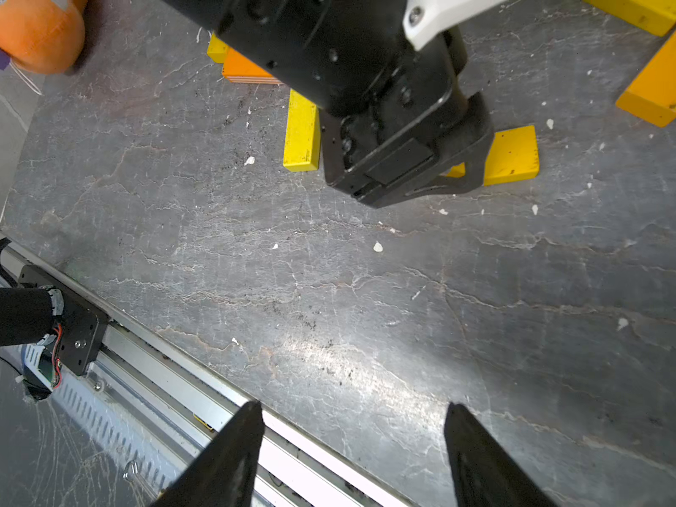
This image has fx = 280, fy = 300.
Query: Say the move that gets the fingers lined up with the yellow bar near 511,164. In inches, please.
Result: right: 4.0 inches, up: 2.1 inches
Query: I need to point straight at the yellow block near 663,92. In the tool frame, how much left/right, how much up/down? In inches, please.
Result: right: 6.9 inches, up: 3.6 inches
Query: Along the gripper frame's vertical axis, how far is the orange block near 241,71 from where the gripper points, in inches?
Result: up: 4.5 inches
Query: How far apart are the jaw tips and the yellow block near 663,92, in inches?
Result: about 9.2 inches
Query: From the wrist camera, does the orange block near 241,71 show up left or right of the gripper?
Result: left
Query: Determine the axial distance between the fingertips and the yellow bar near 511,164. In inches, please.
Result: about 5.2 inches
